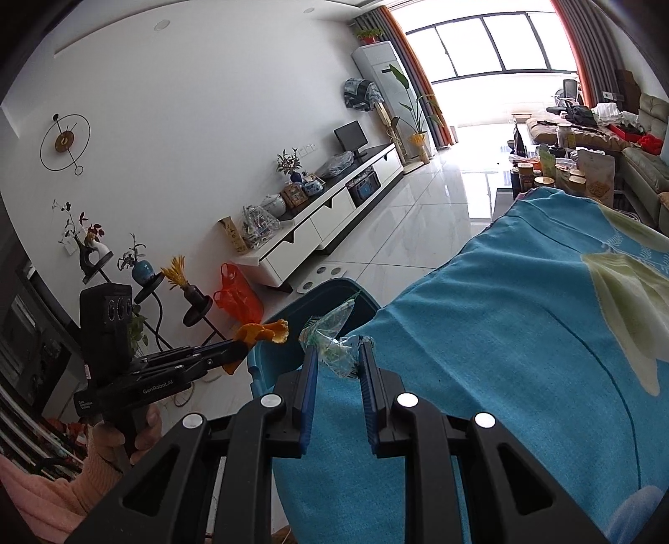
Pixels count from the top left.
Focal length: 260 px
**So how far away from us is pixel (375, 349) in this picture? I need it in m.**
0.211 m

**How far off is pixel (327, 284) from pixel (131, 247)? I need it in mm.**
1307 mm

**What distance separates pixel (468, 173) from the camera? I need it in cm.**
213.3 cm

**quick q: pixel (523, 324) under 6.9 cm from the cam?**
No

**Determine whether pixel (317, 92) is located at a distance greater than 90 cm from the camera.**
Yes

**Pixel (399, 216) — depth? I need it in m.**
1.981 m

